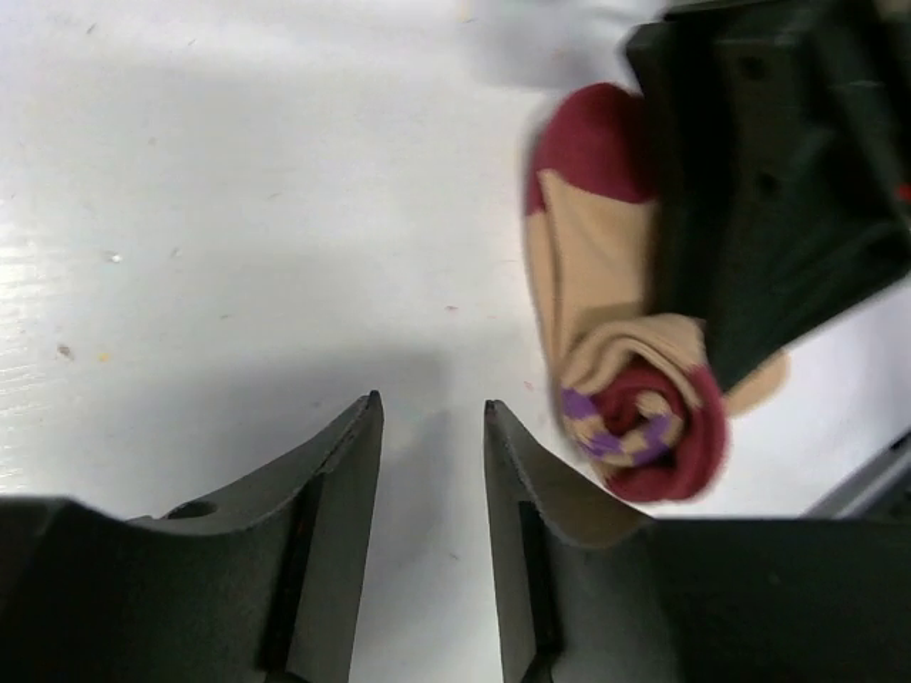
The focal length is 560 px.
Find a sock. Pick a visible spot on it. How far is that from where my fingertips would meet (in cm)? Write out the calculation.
Where the fingertips would meet: at (431, 411), depth ≈ 14.9 cm
Sock: at (644, 406), depth ≈ 18.1 cm
Ahead = object depth - fingertip depth = 18.1 - 14.9 = 3.2 cm
Right of the fingertips ≈ 6.8 cm
Down from the fingertips ≈ 0.2 cm
Total distance = √(ahead² + right² + down²) = √(3.2² + 6.8² + 0.2²) = 7.5 cm
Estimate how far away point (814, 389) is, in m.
0.33
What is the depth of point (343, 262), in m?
0.17
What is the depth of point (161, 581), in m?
0.05
